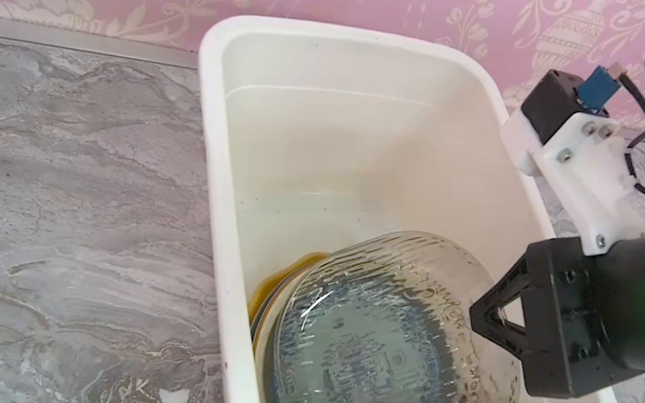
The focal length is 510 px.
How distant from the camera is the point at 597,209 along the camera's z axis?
232mm

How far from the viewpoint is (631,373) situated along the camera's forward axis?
0.710 ft

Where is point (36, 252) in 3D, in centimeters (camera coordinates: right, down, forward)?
(-21.5, 3.9, 43.1)

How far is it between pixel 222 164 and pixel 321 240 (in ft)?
0.693

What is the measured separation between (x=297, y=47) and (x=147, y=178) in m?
0.194

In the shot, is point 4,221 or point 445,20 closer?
point 4,221

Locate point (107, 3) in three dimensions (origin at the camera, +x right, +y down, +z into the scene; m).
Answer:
(-0.201, -0.177, 0.545)

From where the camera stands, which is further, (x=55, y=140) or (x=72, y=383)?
(x=55, y=140)

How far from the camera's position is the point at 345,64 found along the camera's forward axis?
0.400 meters

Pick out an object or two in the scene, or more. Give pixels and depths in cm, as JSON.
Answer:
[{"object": "plastic bin", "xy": [219, 181], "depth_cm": 29.3}]

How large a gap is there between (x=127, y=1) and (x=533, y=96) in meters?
0.432

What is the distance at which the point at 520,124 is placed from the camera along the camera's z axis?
0.854 feet

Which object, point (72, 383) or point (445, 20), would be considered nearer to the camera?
point (72, 383)

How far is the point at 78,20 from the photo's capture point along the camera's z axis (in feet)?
1.821

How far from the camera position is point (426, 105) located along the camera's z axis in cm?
44.1

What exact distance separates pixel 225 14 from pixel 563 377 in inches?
18.87

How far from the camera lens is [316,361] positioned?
383 millimetres

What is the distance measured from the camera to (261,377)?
351 mm
